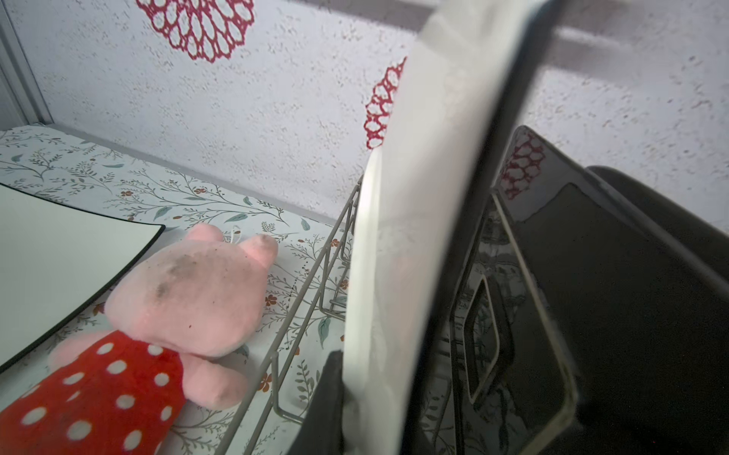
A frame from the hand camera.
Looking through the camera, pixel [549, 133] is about 32.9 cm away.
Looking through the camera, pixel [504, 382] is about 12.4 cm away.
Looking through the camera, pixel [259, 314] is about 21.9 cm away.
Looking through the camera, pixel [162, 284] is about 18.4 cm away.
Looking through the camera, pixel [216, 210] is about 39.0 cm away.
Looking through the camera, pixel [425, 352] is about 6.1 cm away.
